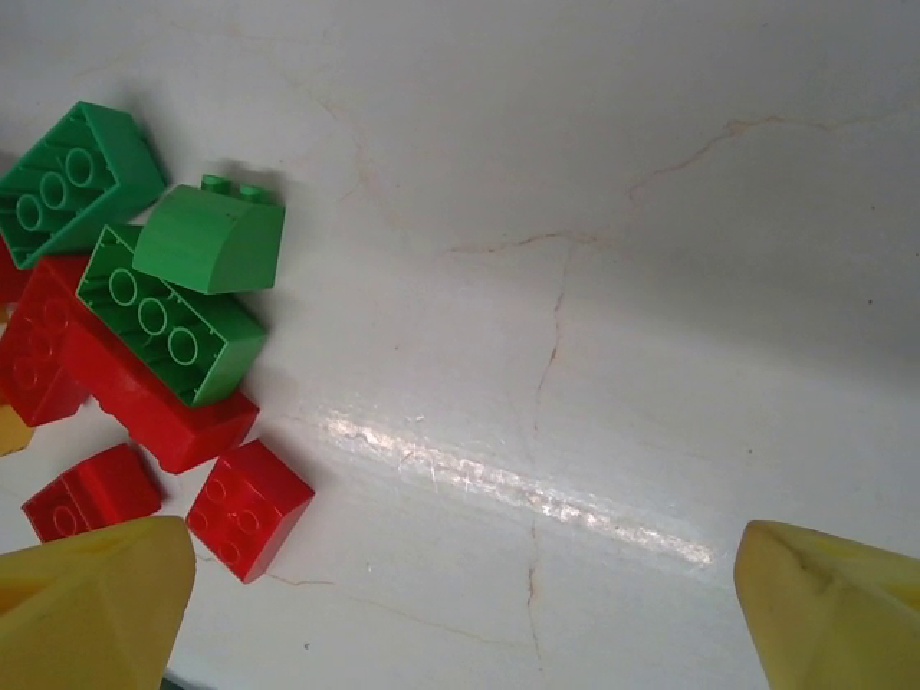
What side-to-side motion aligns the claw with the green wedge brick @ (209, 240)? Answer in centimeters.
8 cm to the left
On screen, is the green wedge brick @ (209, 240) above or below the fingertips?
above
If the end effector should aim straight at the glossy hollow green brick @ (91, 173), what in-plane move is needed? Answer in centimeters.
13 cm to the left, then 4 cm up
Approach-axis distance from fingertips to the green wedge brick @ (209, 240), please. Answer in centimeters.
~10 cm
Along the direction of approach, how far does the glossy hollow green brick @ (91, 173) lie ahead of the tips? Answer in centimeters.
~13 cm
